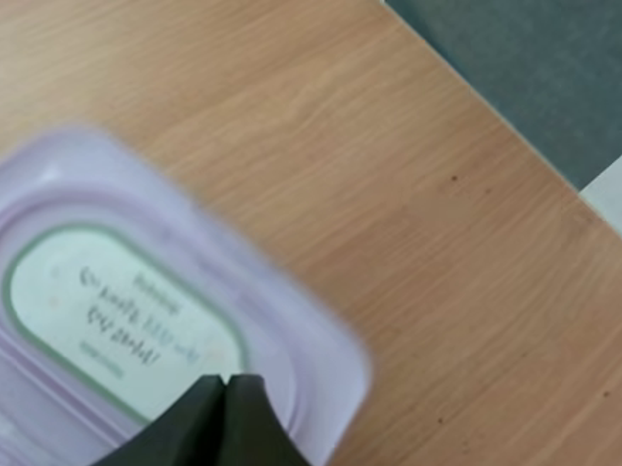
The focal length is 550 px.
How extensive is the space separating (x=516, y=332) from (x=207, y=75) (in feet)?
0.57

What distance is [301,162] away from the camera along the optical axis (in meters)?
0.24

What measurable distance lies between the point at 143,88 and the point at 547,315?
0.647 feet

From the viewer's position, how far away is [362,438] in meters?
0.19

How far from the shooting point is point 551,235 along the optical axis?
0.789 feet

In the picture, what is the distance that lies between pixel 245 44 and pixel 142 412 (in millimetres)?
176

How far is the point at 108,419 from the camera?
0.17 m

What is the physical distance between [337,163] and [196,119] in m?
0.07

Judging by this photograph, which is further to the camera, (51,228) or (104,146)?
(104,146)

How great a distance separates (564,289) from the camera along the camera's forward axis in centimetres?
22.9

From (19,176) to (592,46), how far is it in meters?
0.23

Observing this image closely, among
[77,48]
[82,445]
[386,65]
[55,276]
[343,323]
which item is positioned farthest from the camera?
[386,65]

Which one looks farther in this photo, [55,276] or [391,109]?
[391,109]

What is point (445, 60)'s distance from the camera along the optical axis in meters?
0.28

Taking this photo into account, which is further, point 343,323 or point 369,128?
point 369,128

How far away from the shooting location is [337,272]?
0.22 m

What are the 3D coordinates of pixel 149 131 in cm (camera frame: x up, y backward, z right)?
(4.4, -23.5, -6.9)

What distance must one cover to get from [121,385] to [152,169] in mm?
92

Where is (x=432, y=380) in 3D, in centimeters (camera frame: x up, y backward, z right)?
(-5.5, -20.4, 4.5)

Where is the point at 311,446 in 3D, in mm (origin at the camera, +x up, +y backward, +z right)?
(-73, -184, 0)

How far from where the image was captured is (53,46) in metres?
0.25

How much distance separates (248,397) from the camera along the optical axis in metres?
0.10

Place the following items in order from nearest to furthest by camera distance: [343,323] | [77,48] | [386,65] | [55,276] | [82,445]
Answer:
[82,445] < [55,276] < [343,323] < [77,48] < [386,65]
